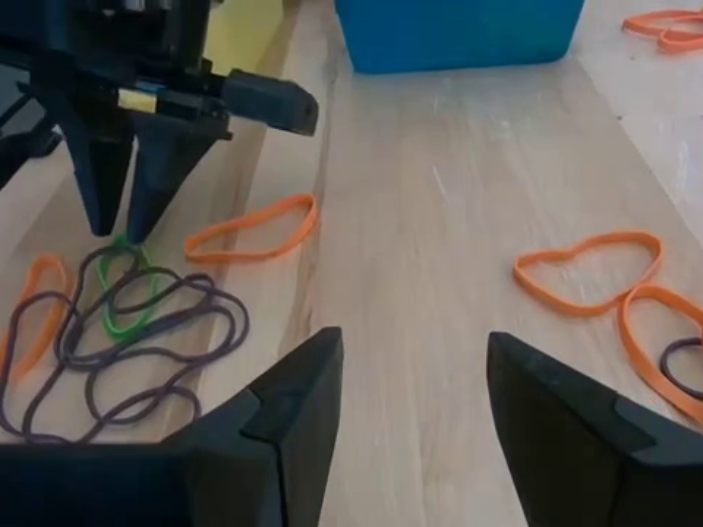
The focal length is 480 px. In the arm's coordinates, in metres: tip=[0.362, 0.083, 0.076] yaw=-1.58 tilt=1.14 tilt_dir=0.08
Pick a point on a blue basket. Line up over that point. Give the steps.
Blue basket: pixel (409, 35)
Spot straight below the gripper: (444, 480)
Offset right in the picture ≈ 0.006 m, ignoring height (the point only appears left of the landing spot because of the viewpoint)
Offset up in the picture ≈ 0.304 m
Picture right, in the arm's axes = (cos(yaw), sin(yaw)) = (cos(-1.58), sin(-1.58)) = (-0.009, -1.000)
Picture up, in the arm's axes = (-sin(yaw), cos(yaw)) = (1.000, -0.009)
Move = offset right × picture right + offset up × picture up = 0.006 × (-0.009, -1.000) + 0.304 × (1.000, -0.009) = (0.304, -0.009) m
Target = tip + move = (0.362, 0.083) + (0.304, -0.009) = (0.666, 0.074) m
Length of the move = √(0.304² + (-0.009)²) = 0.304 m
Already lined up (within 0.02 m)? 0.304 ≥ 0.02, so no
